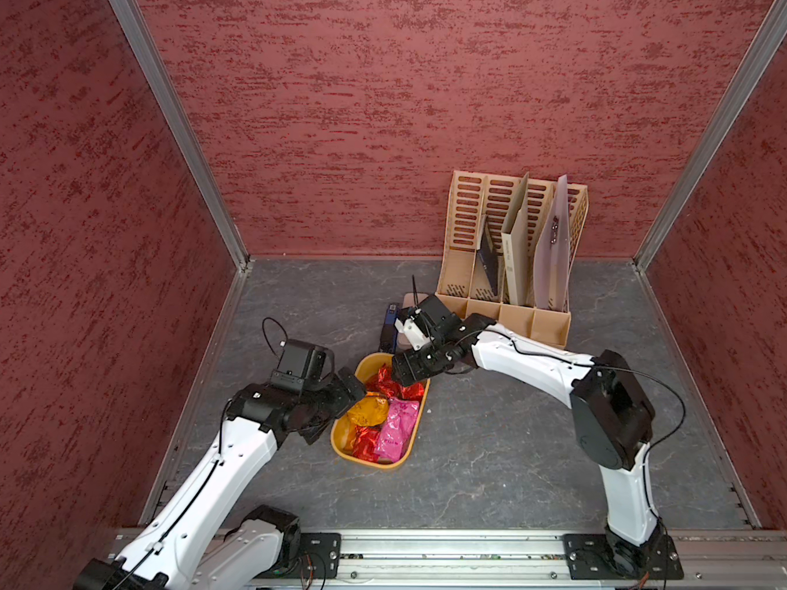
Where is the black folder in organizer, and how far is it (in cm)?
(490, 258), 103.9 cm
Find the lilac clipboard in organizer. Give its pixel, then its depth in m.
(552, 258), 1.192 m
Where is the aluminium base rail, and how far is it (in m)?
(404, 560), 0.768 m
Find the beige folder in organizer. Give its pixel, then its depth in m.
(514, 232), 0.866 m
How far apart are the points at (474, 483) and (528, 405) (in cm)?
21.3
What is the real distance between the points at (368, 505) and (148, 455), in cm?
47.1
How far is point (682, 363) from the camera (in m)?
1.080
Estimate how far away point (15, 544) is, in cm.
58.0
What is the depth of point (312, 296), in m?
1.149
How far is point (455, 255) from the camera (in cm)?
123.4
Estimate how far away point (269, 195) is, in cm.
110.4
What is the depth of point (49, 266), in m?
0.628
